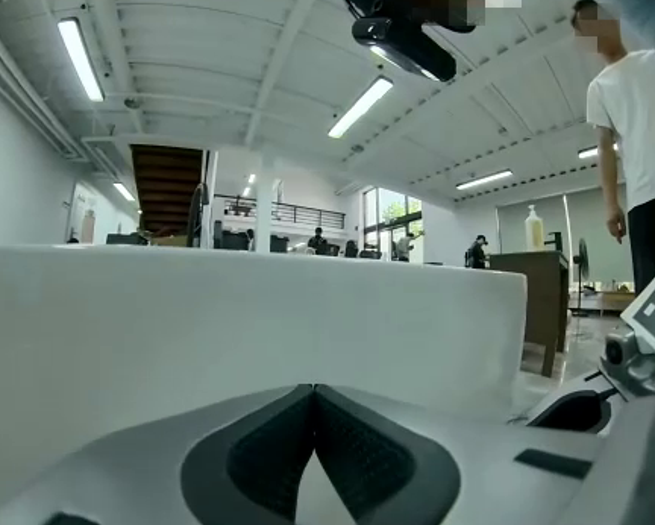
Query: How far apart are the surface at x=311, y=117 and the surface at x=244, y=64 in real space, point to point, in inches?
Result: They're about 49.5in apart.
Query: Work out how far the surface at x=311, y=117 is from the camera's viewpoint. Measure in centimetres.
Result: Roughly 310.6cm from the viewpoint.
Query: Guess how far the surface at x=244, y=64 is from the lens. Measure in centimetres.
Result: Approximately 205.7cm.
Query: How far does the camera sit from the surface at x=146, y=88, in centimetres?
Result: Roughly 206.8cm.
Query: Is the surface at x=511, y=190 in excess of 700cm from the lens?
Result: No
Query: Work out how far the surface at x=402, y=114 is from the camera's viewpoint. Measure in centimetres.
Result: Depth: 296.4cm.
